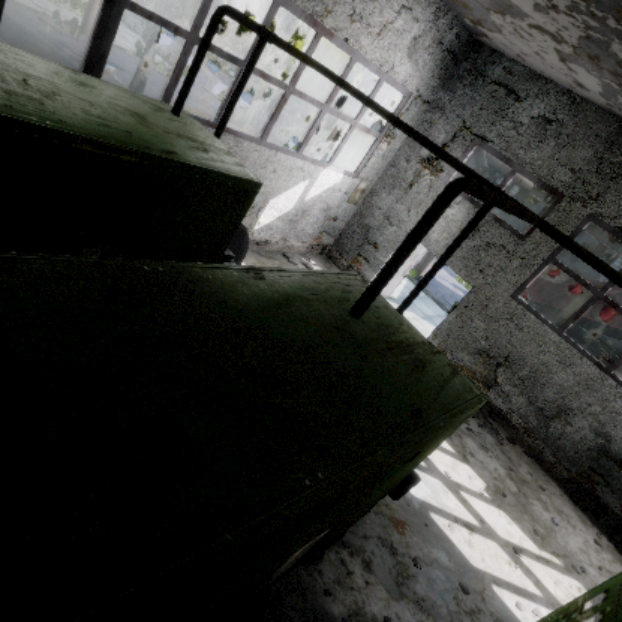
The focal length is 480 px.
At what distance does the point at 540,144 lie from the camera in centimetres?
1199

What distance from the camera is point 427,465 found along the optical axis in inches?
363

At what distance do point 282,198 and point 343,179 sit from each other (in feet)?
7.00

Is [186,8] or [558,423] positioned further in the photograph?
[186,8]

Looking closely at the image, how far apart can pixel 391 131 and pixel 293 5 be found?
526cm

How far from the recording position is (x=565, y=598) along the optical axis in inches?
331

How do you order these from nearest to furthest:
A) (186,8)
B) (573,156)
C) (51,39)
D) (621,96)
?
(621,96), (573,156), (51,39), (186,8)

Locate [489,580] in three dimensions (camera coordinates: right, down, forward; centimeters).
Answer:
(274, 421, 763)

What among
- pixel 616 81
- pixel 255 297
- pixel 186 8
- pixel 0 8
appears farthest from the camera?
pixel 186 8

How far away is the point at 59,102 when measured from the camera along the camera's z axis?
4.76 meters

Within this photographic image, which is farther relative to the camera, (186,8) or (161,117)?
(186,8)

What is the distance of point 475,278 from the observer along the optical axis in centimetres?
1290

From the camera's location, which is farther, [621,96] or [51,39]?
[51,39]

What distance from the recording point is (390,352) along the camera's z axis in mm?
4508

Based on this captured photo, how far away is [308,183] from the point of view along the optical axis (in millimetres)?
12339

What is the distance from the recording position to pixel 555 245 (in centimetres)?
1186

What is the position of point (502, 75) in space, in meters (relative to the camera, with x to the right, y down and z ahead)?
(4.63, -5.76, 12.40)

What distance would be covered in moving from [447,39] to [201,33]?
44.5 meters

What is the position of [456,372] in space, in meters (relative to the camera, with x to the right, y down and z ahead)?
(1.47, 0.64, 5.07)

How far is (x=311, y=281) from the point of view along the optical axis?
4.80 metres

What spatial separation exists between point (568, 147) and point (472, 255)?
3.13 m

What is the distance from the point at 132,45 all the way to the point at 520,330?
24.6 meters

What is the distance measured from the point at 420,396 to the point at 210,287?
1.99m
